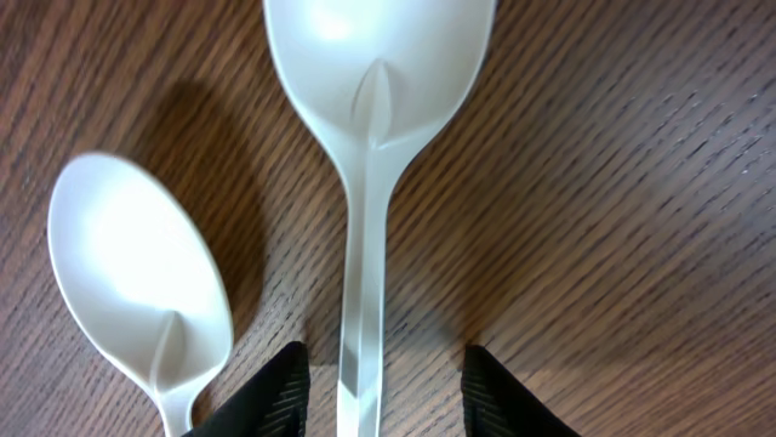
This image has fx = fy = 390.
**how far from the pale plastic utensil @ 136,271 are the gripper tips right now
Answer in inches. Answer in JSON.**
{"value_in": 2.4}

